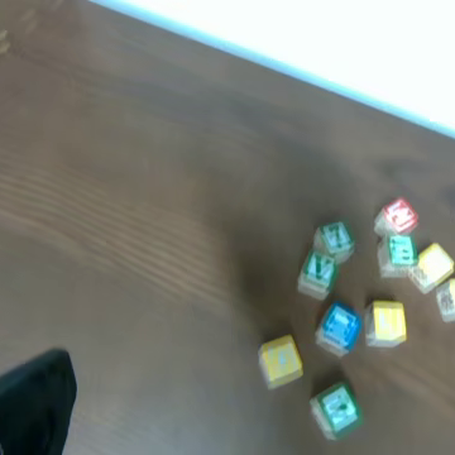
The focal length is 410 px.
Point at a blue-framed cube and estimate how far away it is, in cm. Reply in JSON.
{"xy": [339, 329], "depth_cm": 37.9}
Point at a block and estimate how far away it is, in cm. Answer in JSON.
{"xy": [281, 360], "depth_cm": 36.2}
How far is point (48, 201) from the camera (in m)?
0.434
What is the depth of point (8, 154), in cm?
45.3
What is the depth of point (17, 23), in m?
0.530
